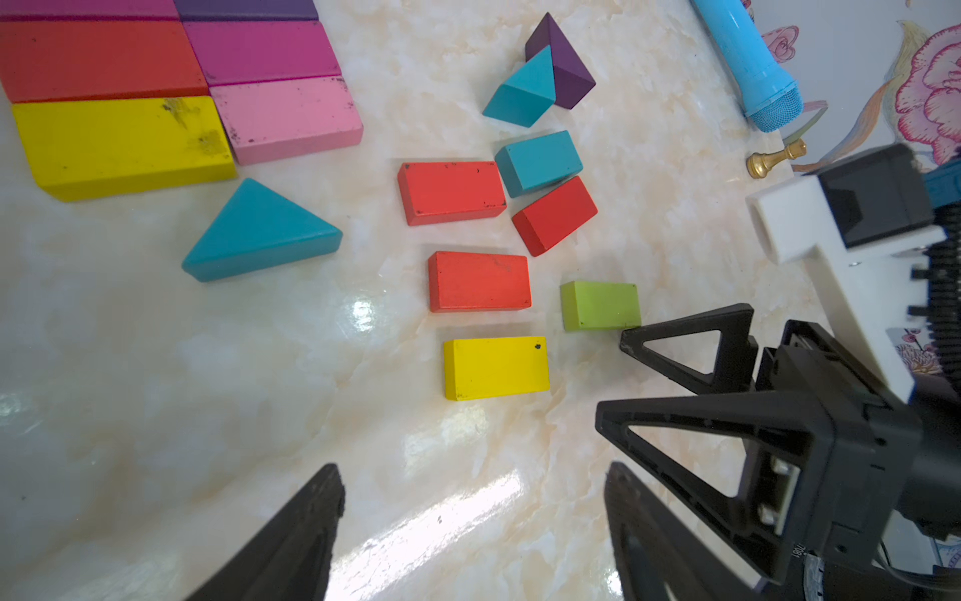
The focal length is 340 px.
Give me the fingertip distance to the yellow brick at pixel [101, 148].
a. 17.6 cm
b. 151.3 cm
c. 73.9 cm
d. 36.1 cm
a. 17.6 cm

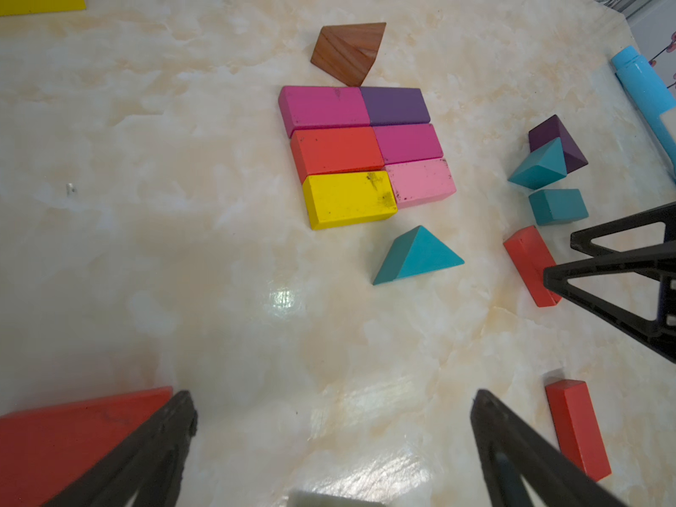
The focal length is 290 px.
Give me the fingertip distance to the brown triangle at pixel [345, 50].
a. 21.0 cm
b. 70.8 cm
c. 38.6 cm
a. 21.0 cm

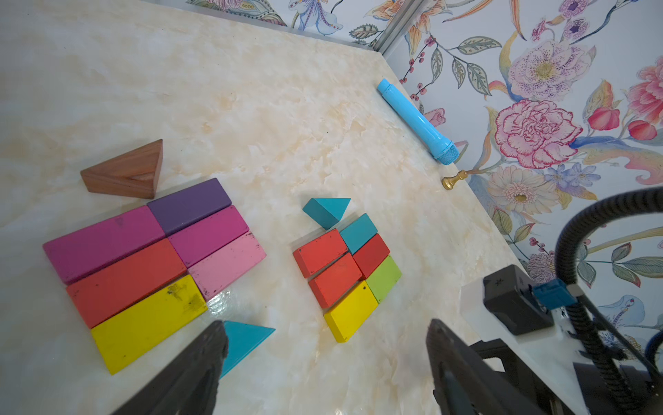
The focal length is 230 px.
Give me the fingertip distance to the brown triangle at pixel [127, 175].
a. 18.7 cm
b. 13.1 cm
a. 18.7 cm

